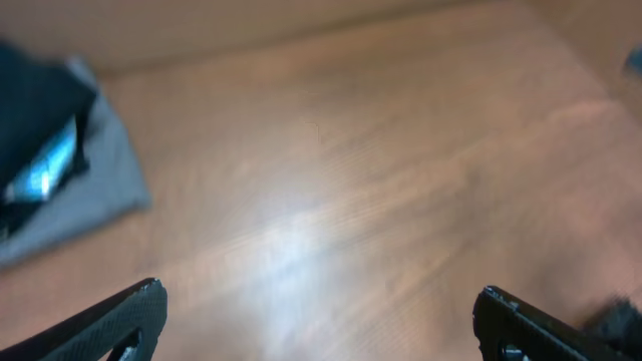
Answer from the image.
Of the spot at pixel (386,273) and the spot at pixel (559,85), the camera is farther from the spot at pixel (559,85).
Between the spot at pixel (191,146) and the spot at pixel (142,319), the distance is 52.2 centimetres.
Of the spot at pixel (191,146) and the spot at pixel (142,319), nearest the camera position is the spot at pixel (142,319).
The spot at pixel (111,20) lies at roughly 49.8 centimetres from the camera.
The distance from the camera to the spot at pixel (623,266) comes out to 62.7 centimetres.
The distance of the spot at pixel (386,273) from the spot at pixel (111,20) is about 58.9 centimetres.
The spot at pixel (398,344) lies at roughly 49.4 centimetres from the camera.
